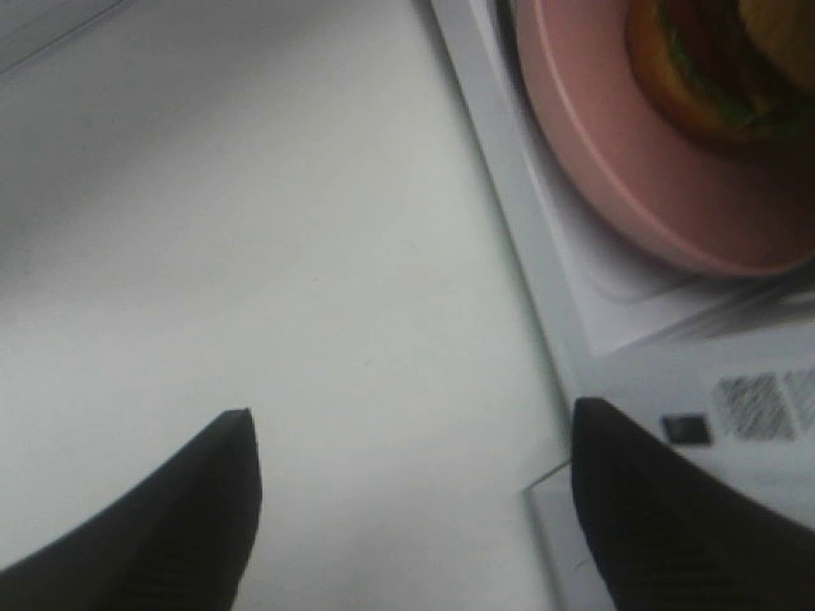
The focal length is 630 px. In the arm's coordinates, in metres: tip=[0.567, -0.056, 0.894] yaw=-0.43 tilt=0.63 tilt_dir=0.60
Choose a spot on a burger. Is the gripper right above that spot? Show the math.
Burger: pixel (727, 64)
Where the gripper would land: (264, 414)
Offset right in the picture ≈ 0.185 m
Offset up in the picture ≈ 0.155 m
Picture right, in the arm's axes = (cos(yaw), sin(yaw)) = (cos(-0.43), sin(-0.43)) = (0.909, -0.417)
Picture up, in the arm's axes = (-sin(yaw), cos(yaw)) = (0.417, 0.909)
Move = offset right × picture right + offset up × picture up = 0.185 × (0.909, -0.417) + 0.155 × (0.417, 0.909) = (0.233, 0.064) m
Target = tip + move = (0.567, -0.056) + (0.233, 0.064) = (0.800, 0.008) m
Distance to move = √(0.233² + 0.064²) = 0.242 m
Lined up (within 0.02 m)? 0.242 ≥ 0.02, so no
